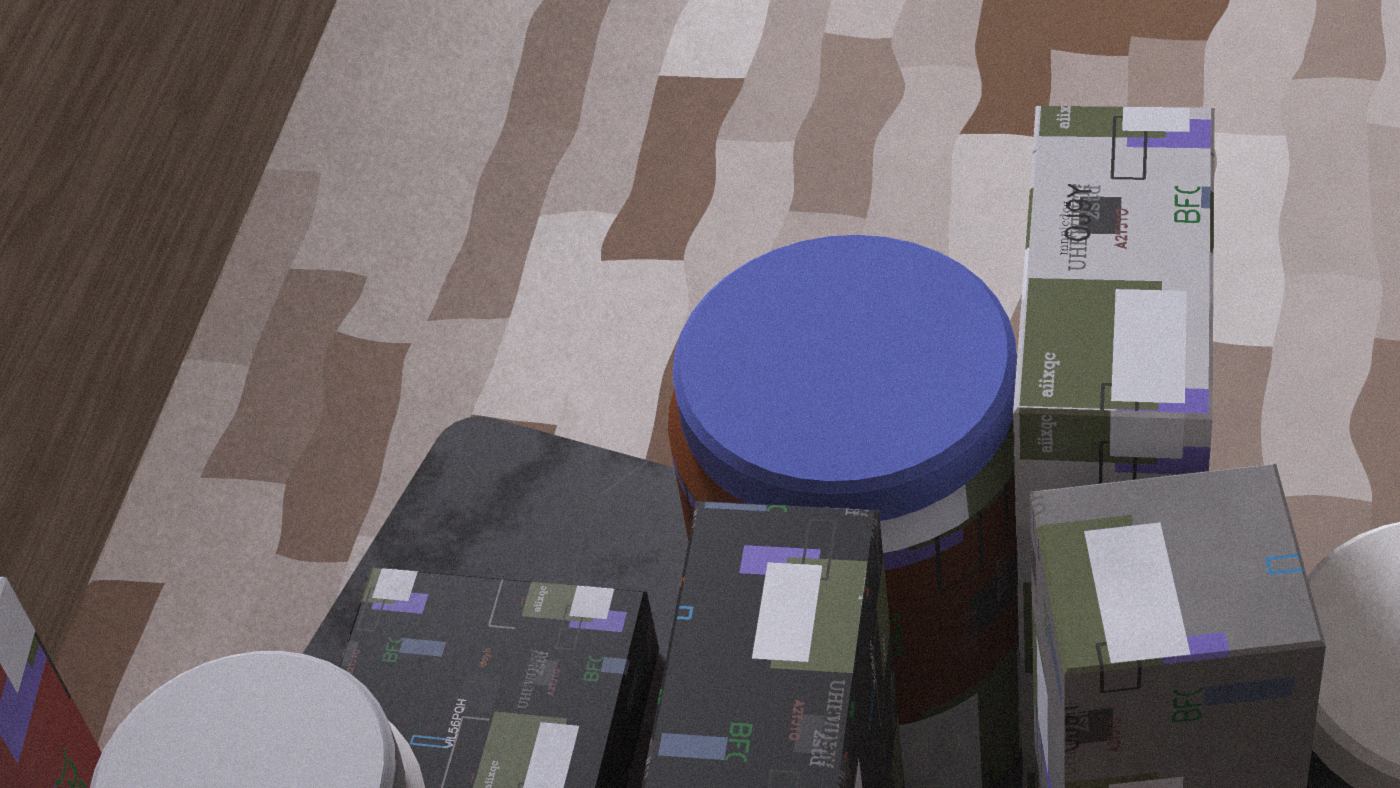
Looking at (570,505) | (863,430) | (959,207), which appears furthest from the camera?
(959,207)

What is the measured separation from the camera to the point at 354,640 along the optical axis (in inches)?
25.82

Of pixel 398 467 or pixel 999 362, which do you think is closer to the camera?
pixel 999 362

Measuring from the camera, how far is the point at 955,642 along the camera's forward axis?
0.574 meters

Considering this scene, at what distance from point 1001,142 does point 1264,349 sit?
11.8 centimetres

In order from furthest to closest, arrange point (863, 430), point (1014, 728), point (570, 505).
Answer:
point (570, 505) → point (1014, 728) → point (863, 430)

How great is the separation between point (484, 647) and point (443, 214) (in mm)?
195

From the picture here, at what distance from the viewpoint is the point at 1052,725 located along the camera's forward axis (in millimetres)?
465

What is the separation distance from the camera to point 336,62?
853 mm

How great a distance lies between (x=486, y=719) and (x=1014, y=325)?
21.0 cm

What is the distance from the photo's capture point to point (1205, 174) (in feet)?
1.647

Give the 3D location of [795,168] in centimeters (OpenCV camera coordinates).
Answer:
(3.1, -7.2, 79.4)

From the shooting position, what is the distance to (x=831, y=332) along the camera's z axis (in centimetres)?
55.6

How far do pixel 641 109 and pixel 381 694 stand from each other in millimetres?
255

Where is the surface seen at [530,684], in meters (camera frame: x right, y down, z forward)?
(-0.044, 0.075, 0.640)

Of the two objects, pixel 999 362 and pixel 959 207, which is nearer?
pixel 999 362

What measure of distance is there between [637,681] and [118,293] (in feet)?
2.643

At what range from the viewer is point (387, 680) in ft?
2.120

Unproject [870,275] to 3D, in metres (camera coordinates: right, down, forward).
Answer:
(0.039, -0.027, 0.566)

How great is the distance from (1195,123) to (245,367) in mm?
353

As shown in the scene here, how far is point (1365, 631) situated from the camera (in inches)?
20.52

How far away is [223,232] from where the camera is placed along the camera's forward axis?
152.2 cm

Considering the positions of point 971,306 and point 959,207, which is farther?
point 959,207
